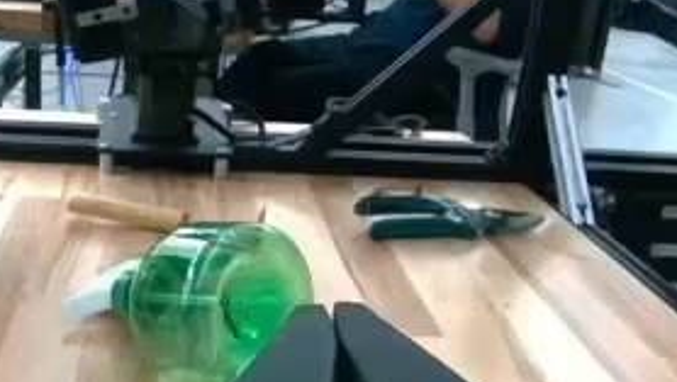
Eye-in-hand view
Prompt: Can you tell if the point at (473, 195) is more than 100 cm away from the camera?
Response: No

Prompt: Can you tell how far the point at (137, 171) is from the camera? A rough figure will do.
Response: 73 cm

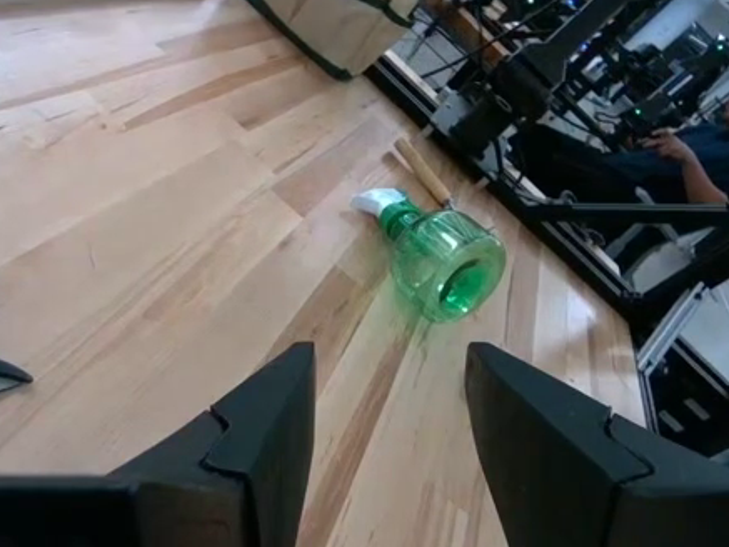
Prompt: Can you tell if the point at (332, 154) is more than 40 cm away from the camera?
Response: Yes

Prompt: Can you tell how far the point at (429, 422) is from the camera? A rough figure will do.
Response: 40 cm

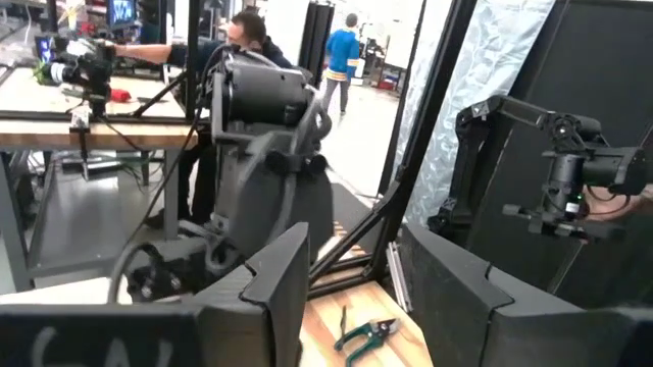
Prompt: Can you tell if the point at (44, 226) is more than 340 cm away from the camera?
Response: No

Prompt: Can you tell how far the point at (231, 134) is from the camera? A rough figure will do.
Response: 24 cm

